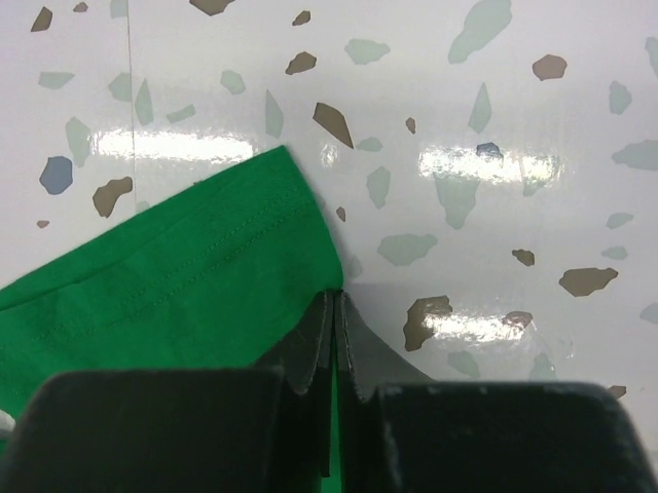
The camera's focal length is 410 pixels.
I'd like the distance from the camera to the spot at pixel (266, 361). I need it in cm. 8.5 cm
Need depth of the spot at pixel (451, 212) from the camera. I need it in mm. 141 mm
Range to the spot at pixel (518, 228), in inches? 5.5 in
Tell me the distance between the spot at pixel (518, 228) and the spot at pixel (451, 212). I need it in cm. 2.4 cm
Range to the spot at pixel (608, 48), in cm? 12.6 cm
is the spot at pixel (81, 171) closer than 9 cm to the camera nope
